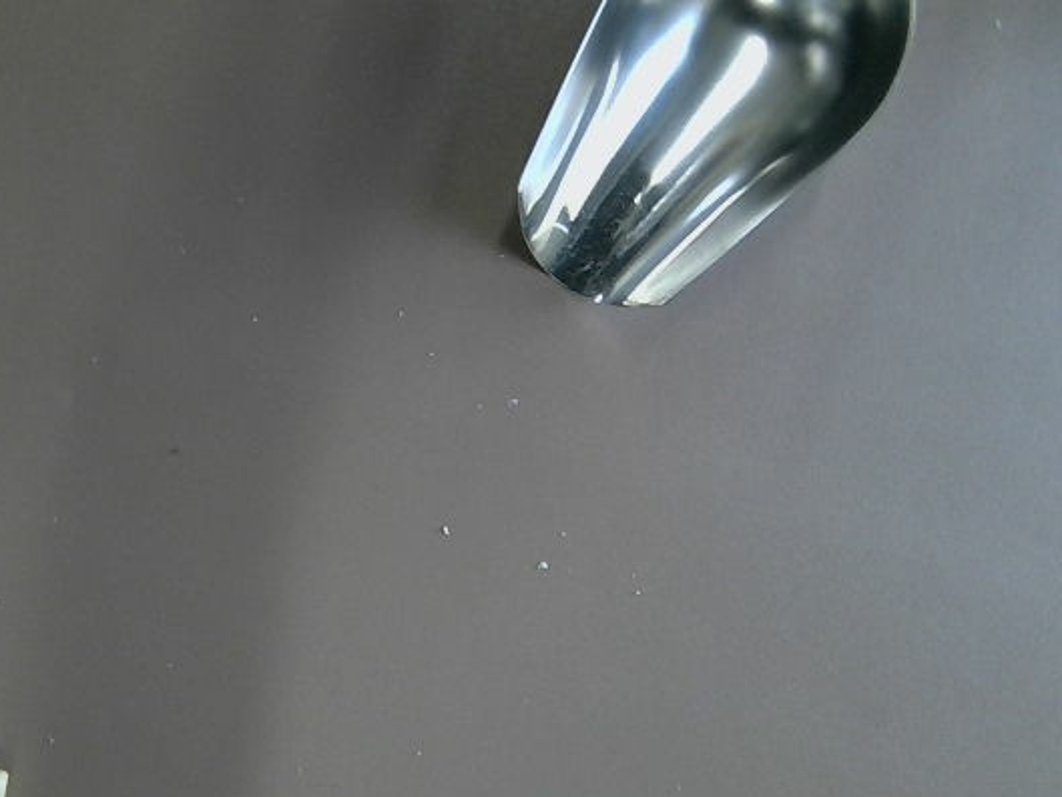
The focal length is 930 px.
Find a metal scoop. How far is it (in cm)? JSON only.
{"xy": [703, 135], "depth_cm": 32.4}
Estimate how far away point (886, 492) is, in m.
0.358
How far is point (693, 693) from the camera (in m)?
0.362
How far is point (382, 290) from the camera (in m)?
0.348
